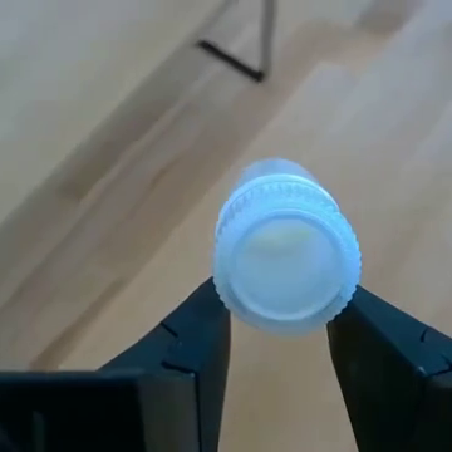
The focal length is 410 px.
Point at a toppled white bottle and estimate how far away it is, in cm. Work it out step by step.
Position in the image: (286, 255)
Edge pixels: (228, 199), (339, 311)
Size in the image = sqrt((339 - 228)^2 + (311 - 199)^2) = 158 px
True size: about 3.2 cm
Distance from the camera = focal length * true size / size in the image = 410 * 3.2 / 158 = 8.3 cm
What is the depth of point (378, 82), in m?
0.443
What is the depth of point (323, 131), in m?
0.423
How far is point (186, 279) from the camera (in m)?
0.373
